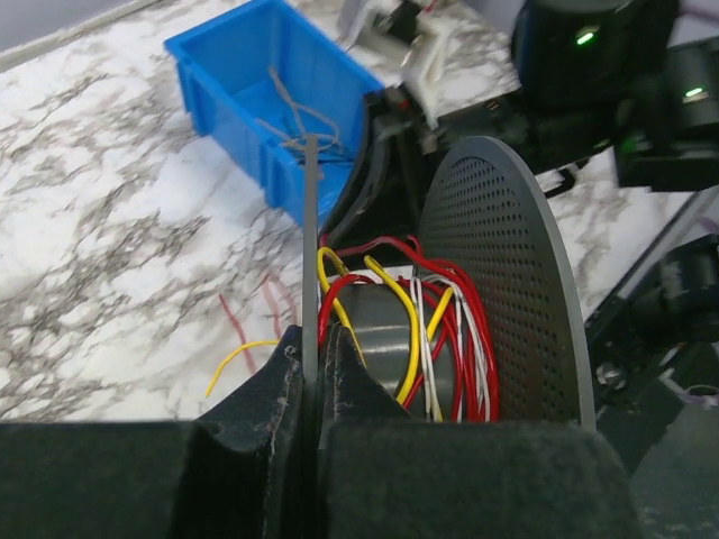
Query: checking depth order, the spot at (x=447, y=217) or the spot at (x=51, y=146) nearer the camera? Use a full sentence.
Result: Looking at the spot at (x=447, y=217) and the spot at (x=51, y=146), what sits nearer the lens is the spot at (x=447, y=217).
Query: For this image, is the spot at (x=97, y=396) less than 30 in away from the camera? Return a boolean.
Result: True
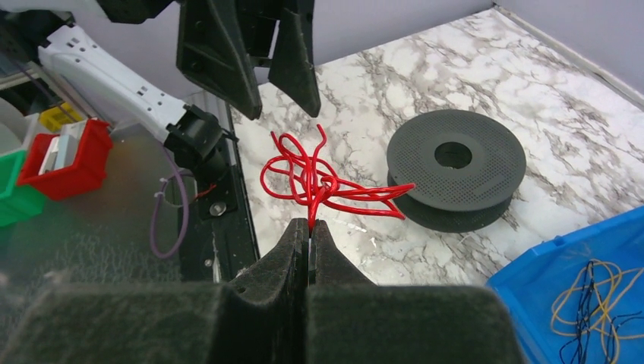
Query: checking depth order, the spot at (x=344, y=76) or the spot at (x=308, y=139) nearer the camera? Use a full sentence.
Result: Looking at the spot at (x=344, y=76) and the spot at (x=308, y=139), what sits nearer the lens is the spot at (x=308, y=139).
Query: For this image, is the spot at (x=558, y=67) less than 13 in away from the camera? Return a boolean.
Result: False
